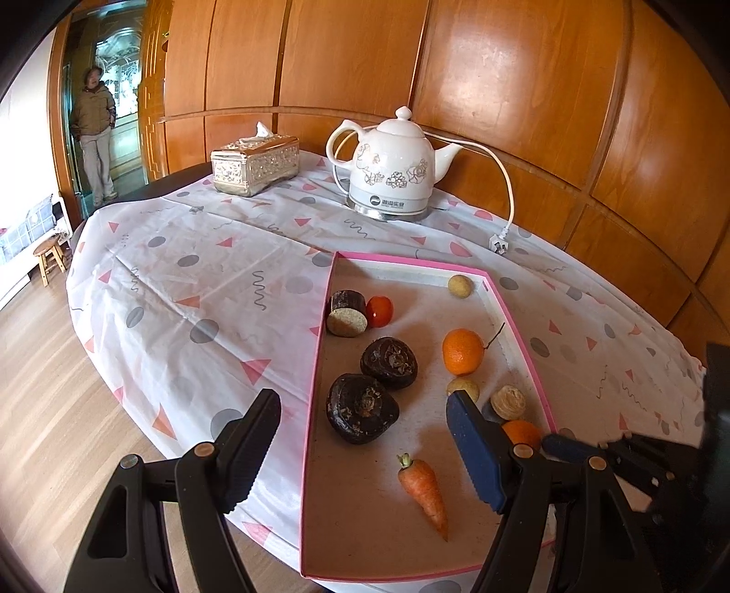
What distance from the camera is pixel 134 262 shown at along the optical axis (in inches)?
11.49

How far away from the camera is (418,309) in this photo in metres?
0.288

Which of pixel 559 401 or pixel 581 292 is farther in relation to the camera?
pixel 581 292

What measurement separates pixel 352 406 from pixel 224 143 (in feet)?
3.083

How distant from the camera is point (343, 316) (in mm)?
232

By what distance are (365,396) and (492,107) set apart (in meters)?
0.533

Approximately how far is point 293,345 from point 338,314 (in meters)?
0.049

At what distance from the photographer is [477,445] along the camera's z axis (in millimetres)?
80

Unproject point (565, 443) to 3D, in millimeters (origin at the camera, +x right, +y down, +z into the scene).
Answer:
(137, 85, 138)

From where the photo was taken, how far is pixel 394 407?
181 mm

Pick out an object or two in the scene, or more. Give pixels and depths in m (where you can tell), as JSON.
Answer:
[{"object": "silver tissue box", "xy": [256, 164], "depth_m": 0.443}, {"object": "person", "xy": [94, 132]}, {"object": "carrot", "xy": [424, 493], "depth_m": 0.144}, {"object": "cherry tomato", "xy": [380, 311], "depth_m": 0.248}, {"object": "pink-rimmed tray", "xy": [320, 365], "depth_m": 0.204}, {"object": "white electric kettle", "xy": [393, 169], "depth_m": 0.387}]

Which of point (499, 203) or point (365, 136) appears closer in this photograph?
point (365, 136)

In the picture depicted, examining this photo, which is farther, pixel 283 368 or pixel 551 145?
pixel 551 145

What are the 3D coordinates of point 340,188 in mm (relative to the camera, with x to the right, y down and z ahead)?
(-43, -248, 497)

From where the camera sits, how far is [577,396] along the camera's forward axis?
0.768 feet

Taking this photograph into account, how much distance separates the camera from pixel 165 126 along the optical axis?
2.576 ft

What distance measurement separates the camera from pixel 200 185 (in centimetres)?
51.0

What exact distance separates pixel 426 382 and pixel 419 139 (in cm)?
37.5
